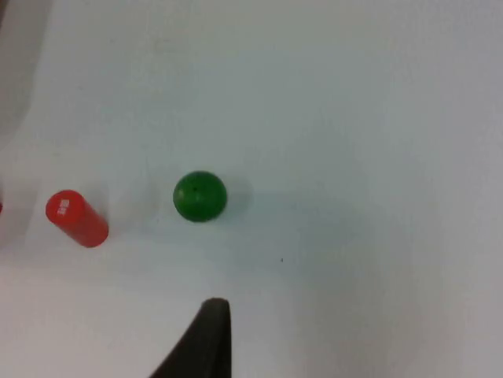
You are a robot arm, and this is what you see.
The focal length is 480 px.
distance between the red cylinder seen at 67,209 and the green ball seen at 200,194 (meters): 0.098
